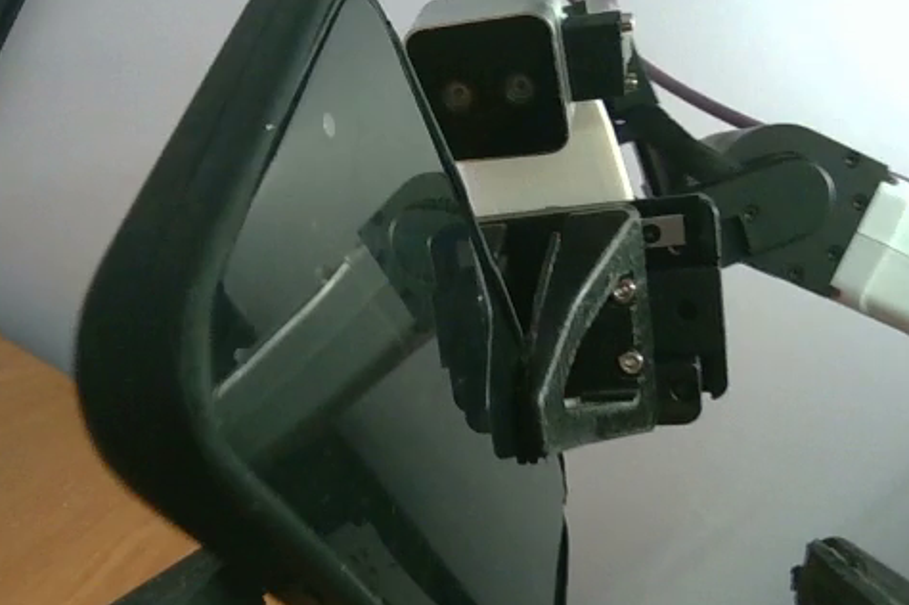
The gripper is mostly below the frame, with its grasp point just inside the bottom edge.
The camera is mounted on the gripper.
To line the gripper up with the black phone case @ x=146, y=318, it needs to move 31 mm left.
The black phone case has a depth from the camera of 61 mm.
